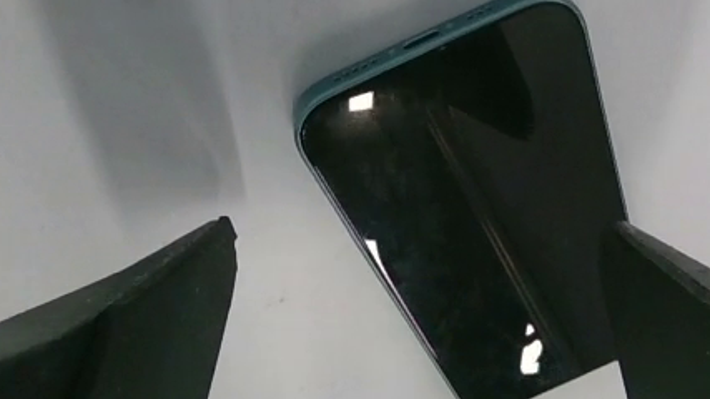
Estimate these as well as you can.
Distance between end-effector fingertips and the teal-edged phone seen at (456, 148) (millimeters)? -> 24 mm
